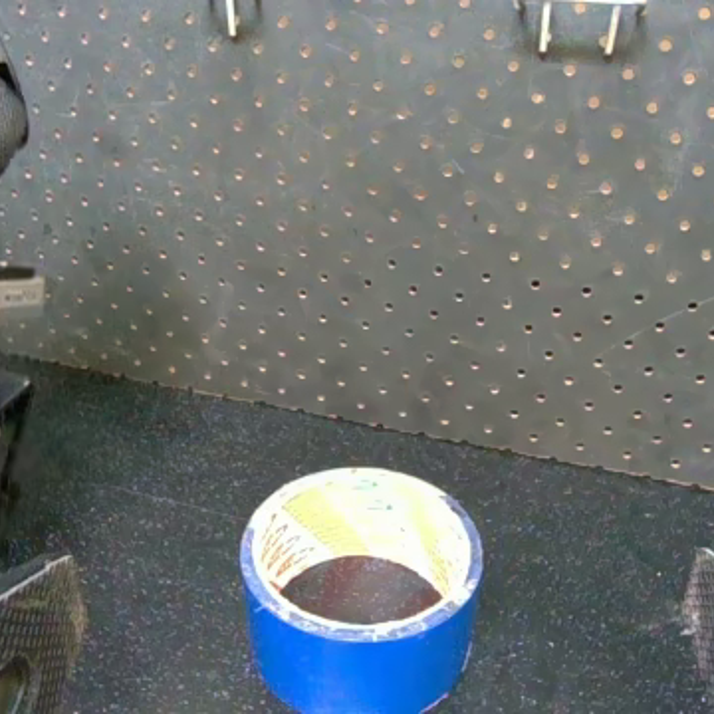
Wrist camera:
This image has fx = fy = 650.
fingertips to the tape roll at 352,514:
8 inches
